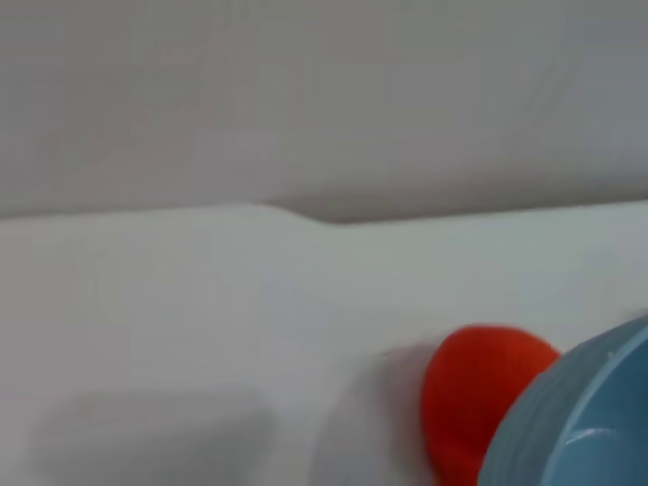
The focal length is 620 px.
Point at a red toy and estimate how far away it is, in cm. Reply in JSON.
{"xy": [484, 365], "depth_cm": 28.7}
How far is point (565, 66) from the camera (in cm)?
37.3
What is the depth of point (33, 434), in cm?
27.5
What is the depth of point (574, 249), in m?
0.434
